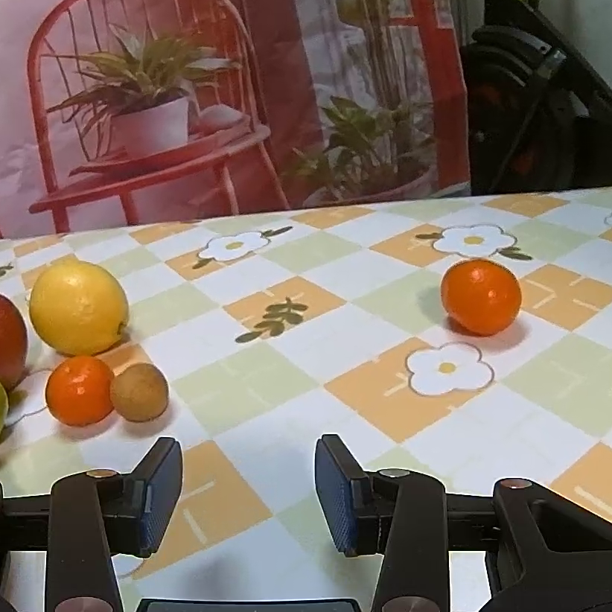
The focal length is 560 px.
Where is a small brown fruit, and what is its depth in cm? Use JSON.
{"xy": [141, 391], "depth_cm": 24.6}
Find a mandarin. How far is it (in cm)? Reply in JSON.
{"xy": [81, 390], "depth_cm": 25.6}
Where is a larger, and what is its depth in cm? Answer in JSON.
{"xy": [79, 306], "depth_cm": 30.1}
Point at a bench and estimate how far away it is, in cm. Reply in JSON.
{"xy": [610, 394], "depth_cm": 19.3}
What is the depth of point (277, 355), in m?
0.283
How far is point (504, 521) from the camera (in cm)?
7.6
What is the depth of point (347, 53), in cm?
101.6
